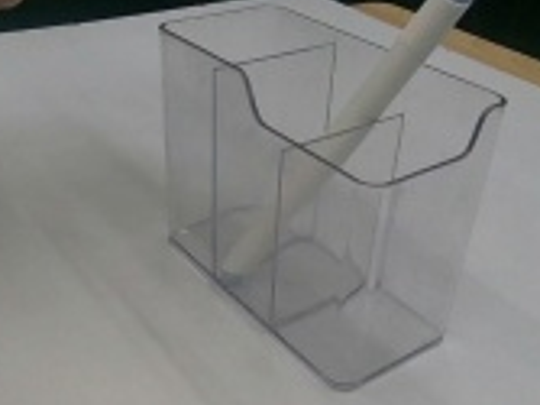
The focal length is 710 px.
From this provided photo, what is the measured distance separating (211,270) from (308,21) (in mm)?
113

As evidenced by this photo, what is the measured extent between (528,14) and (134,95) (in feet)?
4.683

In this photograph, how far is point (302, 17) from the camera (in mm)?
305

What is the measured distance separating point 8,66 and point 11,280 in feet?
0.906

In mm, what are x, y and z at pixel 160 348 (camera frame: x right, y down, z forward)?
(-43, 57, 269)

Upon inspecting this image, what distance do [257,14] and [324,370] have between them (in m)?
0.153

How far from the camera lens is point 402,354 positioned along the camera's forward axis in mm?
267

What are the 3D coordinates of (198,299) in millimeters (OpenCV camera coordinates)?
(-31, 42, 298)

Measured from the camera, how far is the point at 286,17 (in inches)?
12.17

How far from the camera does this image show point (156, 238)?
0.337 m

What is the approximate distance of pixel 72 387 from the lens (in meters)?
0.247

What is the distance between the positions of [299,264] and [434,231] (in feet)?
0.156

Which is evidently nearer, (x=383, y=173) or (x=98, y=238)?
(x=383, y=173)

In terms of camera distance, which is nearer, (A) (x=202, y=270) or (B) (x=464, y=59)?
(A) (x=202, y=270)

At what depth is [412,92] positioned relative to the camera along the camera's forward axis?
0.868 ft

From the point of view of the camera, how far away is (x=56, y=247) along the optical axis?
1.061ft

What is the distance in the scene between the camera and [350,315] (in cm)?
23.9

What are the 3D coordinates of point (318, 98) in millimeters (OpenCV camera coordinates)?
(19, -42, 297)

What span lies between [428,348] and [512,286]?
0.067m

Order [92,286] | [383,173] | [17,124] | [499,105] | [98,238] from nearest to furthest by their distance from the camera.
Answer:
[499,105] < [383,173] < [92,286] < [98,238] < [17,124]

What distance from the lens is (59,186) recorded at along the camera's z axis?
374 mm

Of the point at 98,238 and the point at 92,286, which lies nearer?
the point at 92,286

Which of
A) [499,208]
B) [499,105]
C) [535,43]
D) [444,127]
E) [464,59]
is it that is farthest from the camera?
[535,43]
